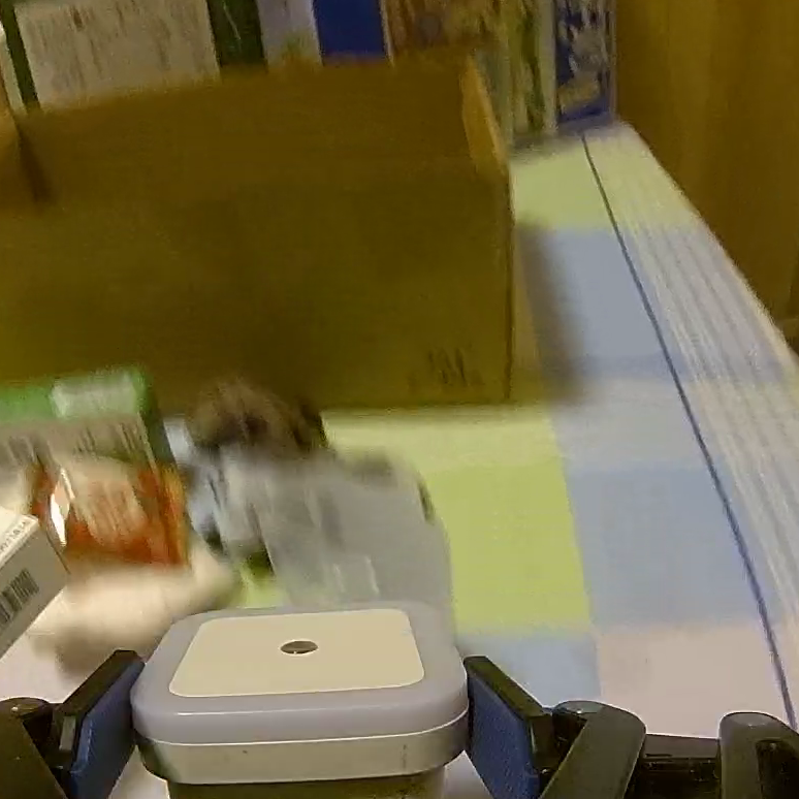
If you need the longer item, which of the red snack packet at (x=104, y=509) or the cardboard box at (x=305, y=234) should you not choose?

the red snack packet

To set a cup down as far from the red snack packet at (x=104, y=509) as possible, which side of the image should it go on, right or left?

right

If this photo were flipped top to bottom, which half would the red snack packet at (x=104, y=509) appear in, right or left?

left

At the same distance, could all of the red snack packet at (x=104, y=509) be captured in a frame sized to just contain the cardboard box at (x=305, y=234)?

yes

